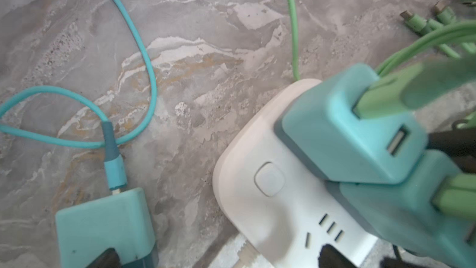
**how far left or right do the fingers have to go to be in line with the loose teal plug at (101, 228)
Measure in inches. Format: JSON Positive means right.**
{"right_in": -2.3}

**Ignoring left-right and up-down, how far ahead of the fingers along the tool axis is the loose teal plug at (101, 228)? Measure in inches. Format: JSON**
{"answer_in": 0.5}

